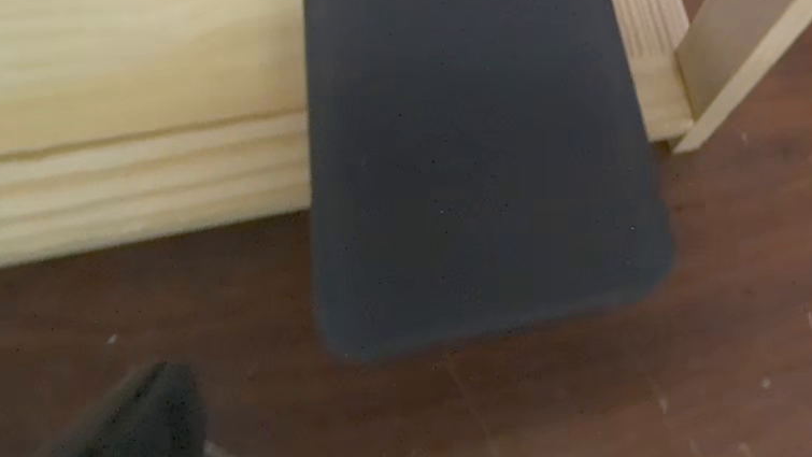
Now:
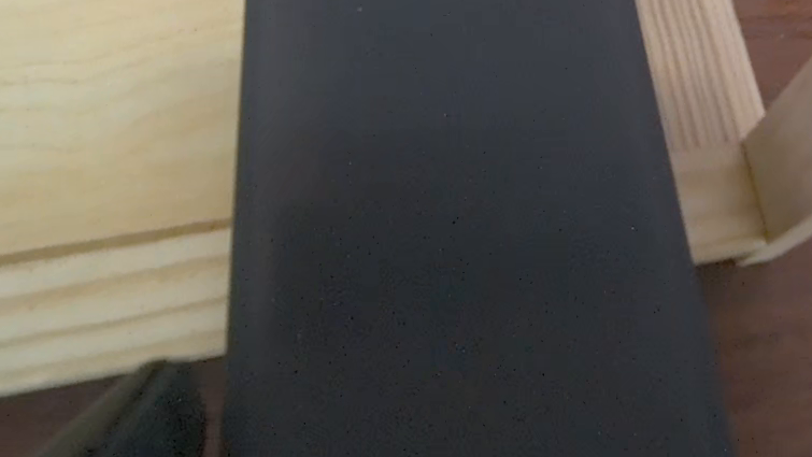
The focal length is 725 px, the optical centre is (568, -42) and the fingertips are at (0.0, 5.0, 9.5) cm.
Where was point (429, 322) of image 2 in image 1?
[459, 163]
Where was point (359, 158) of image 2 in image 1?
[397, 53]
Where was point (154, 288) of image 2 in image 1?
[227, 159]
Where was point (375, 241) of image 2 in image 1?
[415, 110]
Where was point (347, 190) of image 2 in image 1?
[391, 76]
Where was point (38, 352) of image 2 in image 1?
[137, 206]
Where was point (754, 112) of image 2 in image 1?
[682, 27]
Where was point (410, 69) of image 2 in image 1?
out of view
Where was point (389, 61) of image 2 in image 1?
out of view
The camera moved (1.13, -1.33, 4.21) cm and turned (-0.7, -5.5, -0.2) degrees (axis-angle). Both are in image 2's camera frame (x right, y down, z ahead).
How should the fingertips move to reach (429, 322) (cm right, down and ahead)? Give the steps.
Match in image 1: (459, 163)
Lens distortion: small
With the camera's turn undone = (459, 163) rotated by (0.7, 5.5, 0.2) degrees = (529, 151)
Disparity in y = 151 - 322 = -171 px
Pixels from centre = 151 - (-42) = 193 px
Depth = (focal length · move down - pixels from centre · move ahead) / disparity = (725 · (-1.33) - 193 · 4.21) / (-171) = (-964.25 - 812.53) / (-171) = -1776.78 / (-171) = 10.4 cm
Right of the camera ≈ -2.0 cm
Down from the camera ≈ 4.9 cm
Offset = (right, down, depth) - fingertips = (-2.0, 4.9, 10.4) - (0.0, 5.0, 9.5) = (-2.0, -0.1, 0.9) cm
Between the fingers? maybe
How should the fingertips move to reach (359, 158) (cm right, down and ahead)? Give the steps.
Match in image 1: (397, 53)
Lens distortion: small
With the camera's turn undone = (397, 53) rotated by (0.7, 5.5, 0.2) degrees = (469, 42)
Disparity in y = 42 - 158 = -116 px
Pixels from centre = 42 - (-42) = 84 px
Depth = (focal length · move down - pixels from centre · move ahead) / disparity = (725 · (-1.33) - 84 · 4.21) / (-116) = (-964.25 - 353.64) / (-116) = -1317.89 / (-116) = 11.4 cm
Right of the camera ≈ -3.3 cm
Down from the camera ≈ 2.9 cm
Offset = (right, down, depth) - fingertips = (-3.3, 2.9, 11.4) - (0.0, 5.0, 9.5) = (-3.3, -2.1, 1.9) cm
Between the fingers? no
